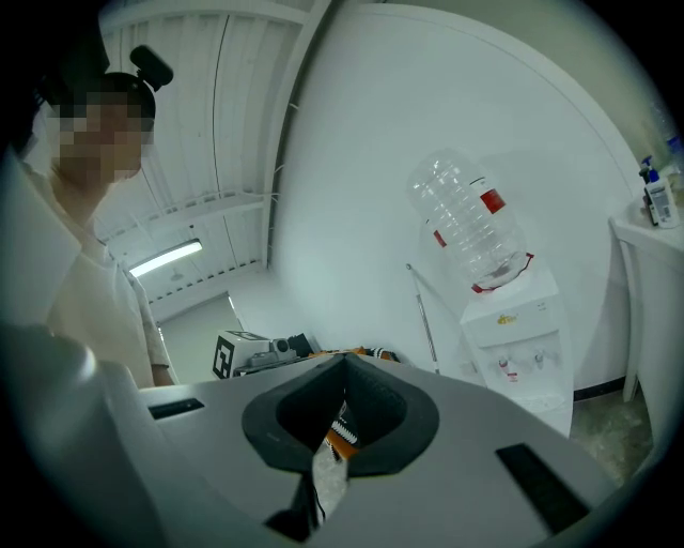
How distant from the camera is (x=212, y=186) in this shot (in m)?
1.442

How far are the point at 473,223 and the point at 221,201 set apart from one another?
2.411 metres

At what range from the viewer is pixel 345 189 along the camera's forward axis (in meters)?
1.049

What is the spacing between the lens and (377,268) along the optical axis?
106.8cm

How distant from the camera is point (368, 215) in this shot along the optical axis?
0.980 m

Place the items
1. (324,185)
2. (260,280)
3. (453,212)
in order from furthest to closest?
(260,280) > (324,185) > (453,212)

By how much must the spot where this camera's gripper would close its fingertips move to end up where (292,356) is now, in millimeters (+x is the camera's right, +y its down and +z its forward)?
(-65, 61, 100)

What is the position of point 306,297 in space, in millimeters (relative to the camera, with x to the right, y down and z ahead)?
(-558, 324, 2372)

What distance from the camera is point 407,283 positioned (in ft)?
2.989

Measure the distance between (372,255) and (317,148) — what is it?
3.207 feet

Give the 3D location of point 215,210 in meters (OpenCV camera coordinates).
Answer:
(-1.558, -0.793, 1.583)

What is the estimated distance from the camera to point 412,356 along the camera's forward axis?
1.067m

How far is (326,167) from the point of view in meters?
1.110

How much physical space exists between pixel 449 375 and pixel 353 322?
3.103 feet

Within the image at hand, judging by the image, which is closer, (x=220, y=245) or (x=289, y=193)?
(x=289, y=193)

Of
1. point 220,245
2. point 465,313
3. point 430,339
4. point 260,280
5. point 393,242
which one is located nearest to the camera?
point 465,313

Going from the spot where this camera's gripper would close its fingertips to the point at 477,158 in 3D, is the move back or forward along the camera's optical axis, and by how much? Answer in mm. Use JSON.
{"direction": "forward", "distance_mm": 325}

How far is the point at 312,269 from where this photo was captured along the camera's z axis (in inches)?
73.34

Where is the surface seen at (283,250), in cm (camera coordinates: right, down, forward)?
(-95.2, -39.1, 247.1)

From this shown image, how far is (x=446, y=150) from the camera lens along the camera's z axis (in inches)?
14.23

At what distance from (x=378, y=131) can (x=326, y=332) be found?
2251 mm

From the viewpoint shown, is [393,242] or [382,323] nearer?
[393,242]

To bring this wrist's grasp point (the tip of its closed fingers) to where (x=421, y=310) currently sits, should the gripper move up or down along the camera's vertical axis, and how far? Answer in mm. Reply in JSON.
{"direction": "down", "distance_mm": 131}

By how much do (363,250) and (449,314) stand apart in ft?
2.188

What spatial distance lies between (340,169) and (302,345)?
8.611 feet

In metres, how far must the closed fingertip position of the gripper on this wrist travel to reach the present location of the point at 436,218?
0.503

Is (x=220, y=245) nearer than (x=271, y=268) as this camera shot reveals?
Yes
